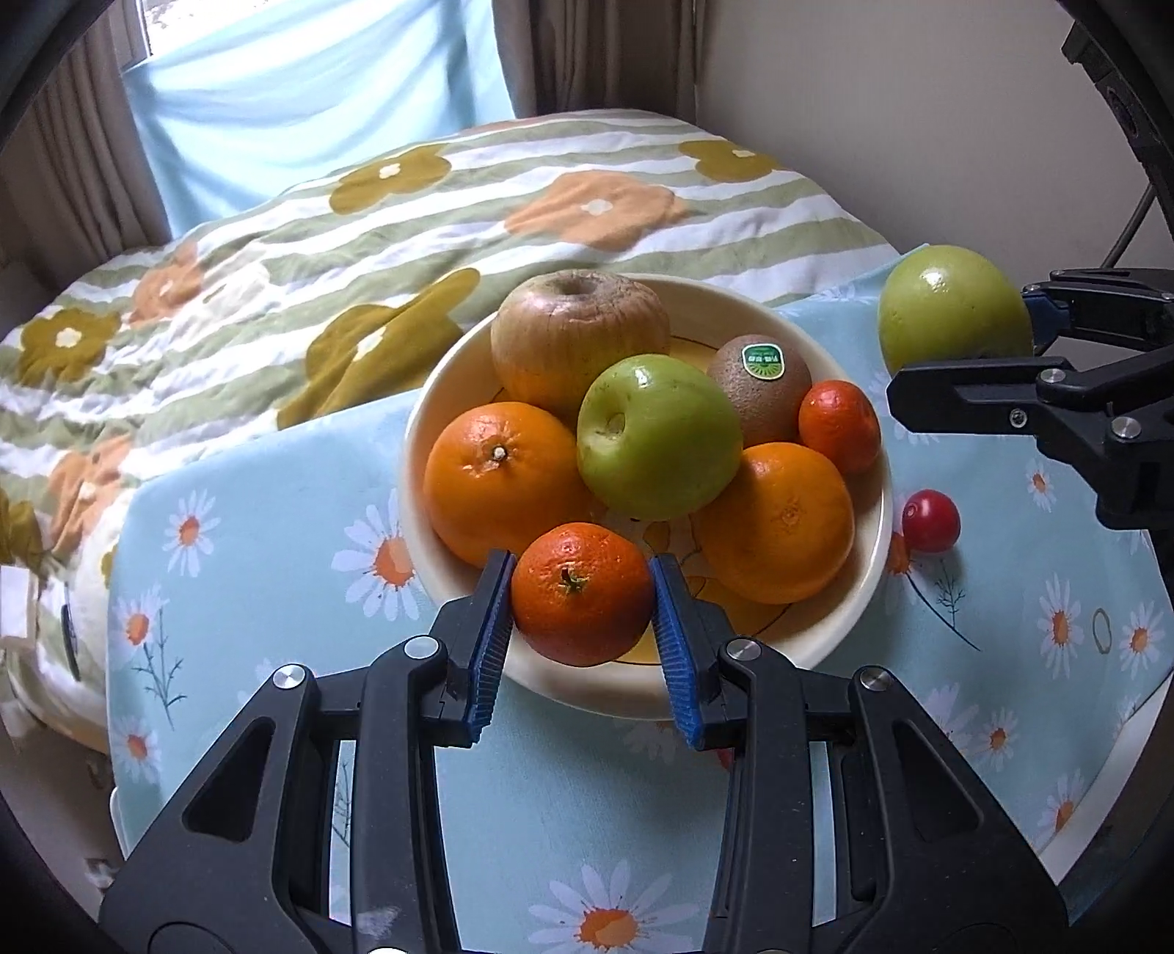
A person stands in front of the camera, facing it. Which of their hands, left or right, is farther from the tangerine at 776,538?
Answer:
right
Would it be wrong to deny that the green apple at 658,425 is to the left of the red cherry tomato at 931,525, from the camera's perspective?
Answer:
yes
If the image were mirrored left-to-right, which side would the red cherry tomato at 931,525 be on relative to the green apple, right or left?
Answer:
left
